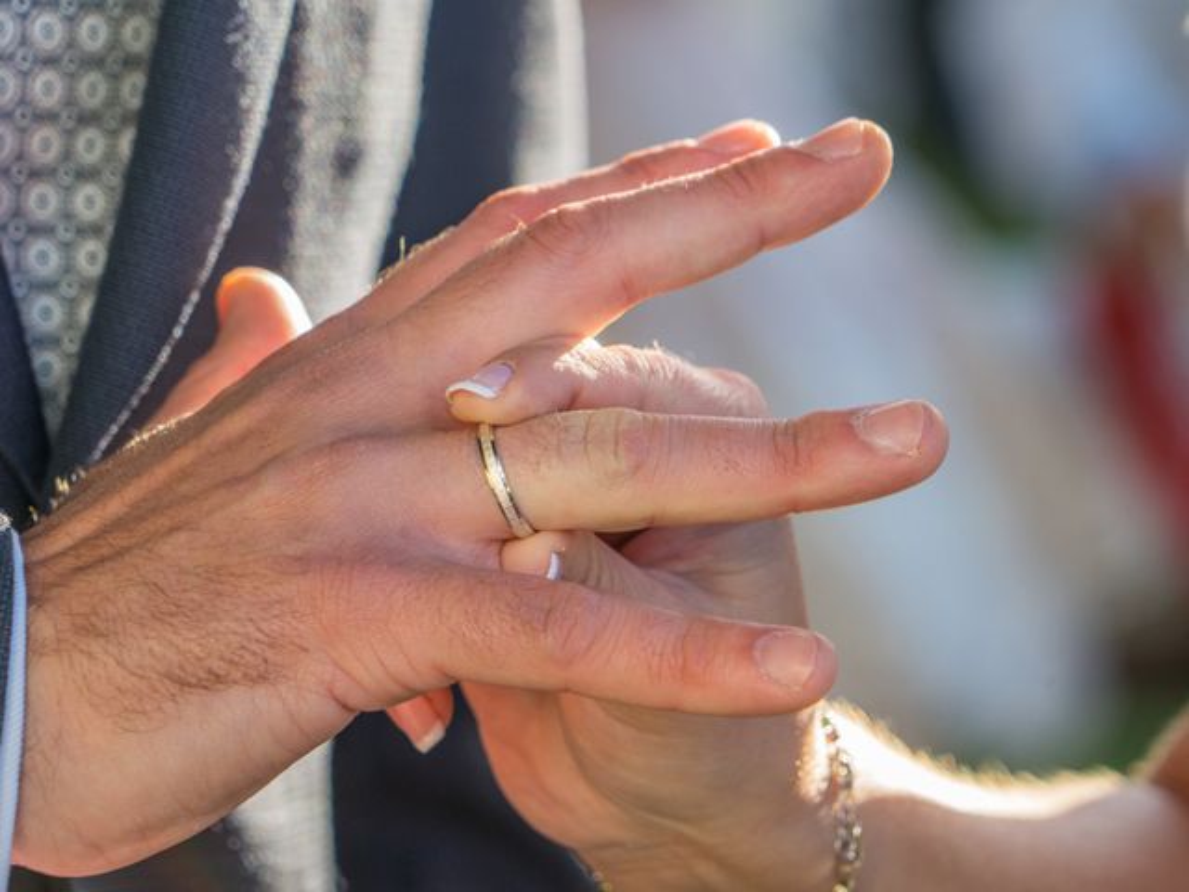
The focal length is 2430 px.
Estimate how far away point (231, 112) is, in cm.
48.7
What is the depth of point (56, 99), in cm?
49.3
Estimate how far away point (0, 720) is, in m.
0.41
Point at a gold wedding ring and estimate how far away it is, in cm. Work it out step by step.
Location: (500, 482)
Opposite edges: (480, 424), (522, 537)
Size in pixels = sqrt((522 - 480)**2 + (537 - 424)**2) = 121 px
Actual size ~ 2.1 cm
Depth = focal length * actual size / size in pixels = 2430 * 2.1 / 121 = 42.2 cm
